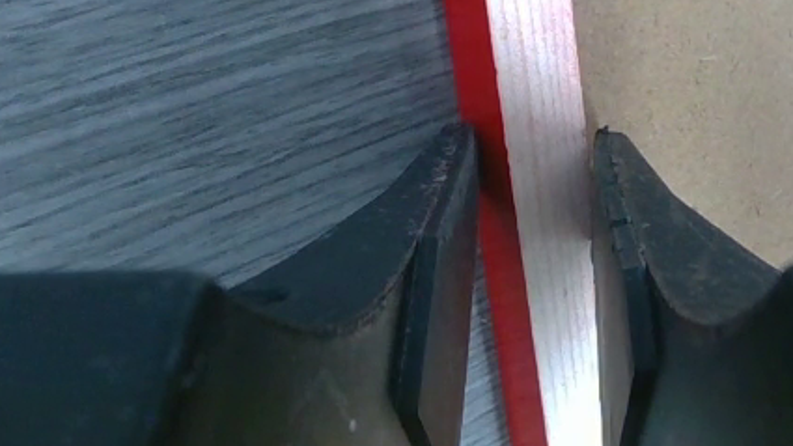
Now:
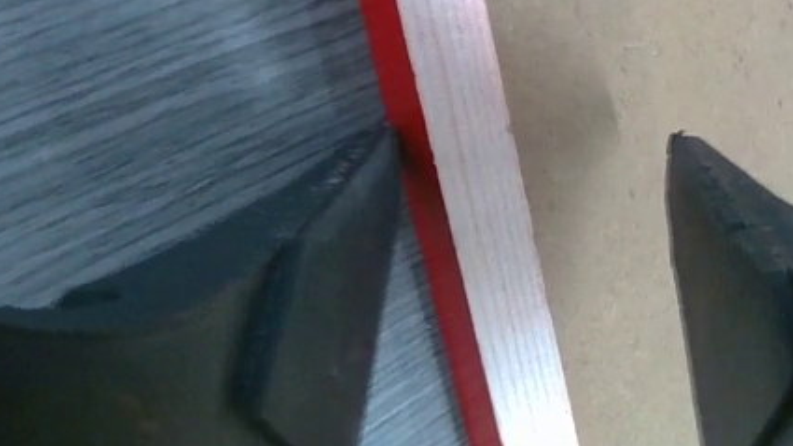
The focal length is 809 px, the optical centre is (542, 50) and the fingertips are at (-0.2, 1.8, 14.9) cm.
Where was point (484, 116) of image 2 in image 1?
[560, 119]
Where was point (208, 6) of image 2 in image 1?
out of view
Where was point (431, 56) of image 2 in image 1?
[514, 54]
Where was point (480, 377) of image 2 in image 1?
[532, 381]
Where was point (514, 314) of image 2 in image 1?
[572, 318]
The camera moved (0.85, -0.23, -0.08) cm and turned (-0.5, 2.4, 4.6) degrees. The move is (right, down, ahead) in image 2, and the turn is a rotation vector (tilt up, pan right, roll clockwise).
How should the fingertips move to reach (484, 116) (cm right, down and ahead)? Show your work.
Same point in image 1: (560, 119)
Lens distortion: small
Corrected for the turn = (560, 119) rotated by (0.5, -2.4, -4.6) degrees = (531, 112)
Parallax in x = 531 − 484 = 47 px
Pixels from centre = 531 − 542 = -11 px
Depth = (focal length × move right − pixels from centre × move ahead) ÷ parallax = (809 × 0.85 − (-11) × (-0.08)) ÷ 47 = (687.65 − 0.88) ÷ 47 = 686.77 ÷ 47 = 14.6 cm
Right of the camera = (x − centre x) × depth ÷ focal length = (484 − 542) × 14.6 ÷ 809 = -1.0 cm
Down from the camera = (y − centre y) × depth ÷ focal length = (116 − 50) × 14.6 ÷ 809 = 1.2 cm
Offset = (right, down, depth) − fingertips = (-1.0, 1.2, 14.6) − (-0.2, 1.8, 14.9) = (-0.8, -0.6, -0.3) cm
Would the fingertips close on that exact spot? yes
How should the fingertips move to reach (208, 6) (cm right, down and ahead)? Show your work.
Same point in image 1: out of view, so can't triangulate
Depth ≈ 13.0 cm
Right of the camera = (x − centre x) × depth ÷ focal length = (208 − 542) × 13.0 ÷ 809 = -5.4 cm
Down from the camera = (y − centre y) × depth ÷ focal length = (6 − 50) × 13.0 ÷ 809 = -0.7 cm
Offset = (right, down, depth) − fingertips = (-5.4, -0.7, 13.0) − (-0.2, 1.8, 14.9) = (-5.2, -2.5, -1.9) cm
Would the fingertips close on that exact spot? no
